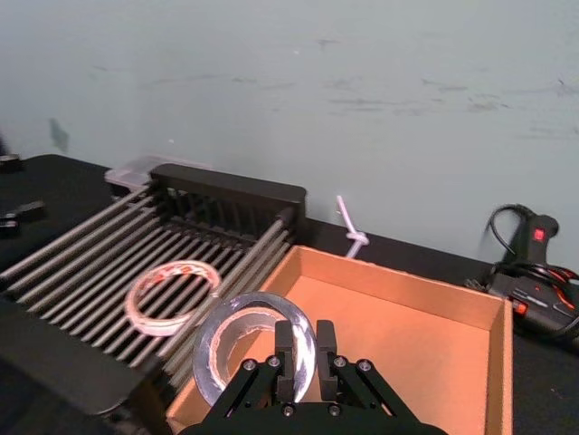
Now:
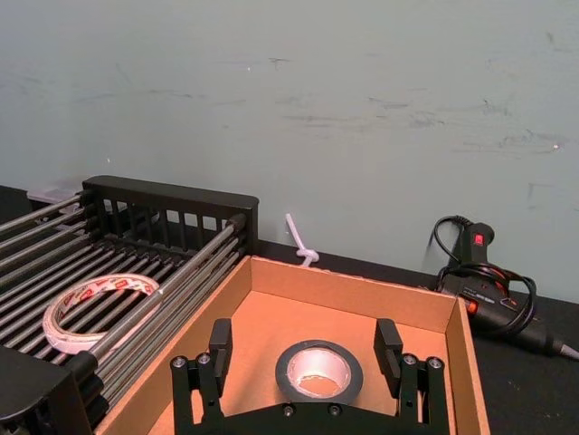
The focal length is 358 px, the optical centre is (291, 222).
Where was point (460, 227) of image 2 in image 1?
[521, 217]
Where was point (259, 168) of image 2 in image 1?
[309, 151]
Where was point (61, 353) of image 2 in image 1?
[141, 334]
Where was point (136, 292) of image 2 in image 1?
[198, 276]
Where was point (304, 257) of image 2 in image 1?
[353, 241]
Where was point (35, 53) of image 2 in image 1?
[100, 43]
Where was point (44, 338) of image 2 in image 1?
[127, 320]
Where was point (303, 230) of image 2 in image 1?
[354, 211]
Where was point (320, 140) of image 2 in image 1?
[371, 125]
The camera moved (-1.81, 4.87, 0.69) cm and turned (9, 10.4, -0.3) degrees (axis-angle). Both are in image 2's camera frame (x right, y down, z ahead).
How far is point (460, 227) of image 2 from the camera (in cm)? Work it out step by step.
In image 1: (521, 217)
Lens distortion: small
Without the rotation = (521, 217) rotated by (-9, -10.4, 0.3) degrees = (439, 273)
Shift in y = 273 - 227 = 46 px
Pixels from centre = 273 - 222 = 51 px
Depth = (focal length × move down - pixels from centre × move ahead) / shift = (358 × 4.87 - 51 × 0.69) / 46 = (1743.46 - 35.19) / 46 = 1708.27 / 46 = 37.1 cm
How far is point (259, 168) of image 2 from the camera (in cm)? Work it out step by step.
In image 1: (309, 151)
Lens distortion: small
Without the rotation = (309, 151) rotated by (-9, -10.4, 0.3) degrees = (244, 208)
Shift in y = 208 - 168 = 40 px
Pixels from centre = 208 - 222 = -14 px
Depth = (focal length × move down - pixels from centre × move ahead) / shift = (358 × 4.87 - (-14) × 0.69) / 40 = (1743.46 - (-9.66)) / 40 = 1753.12 / 40 = 43.8 cm
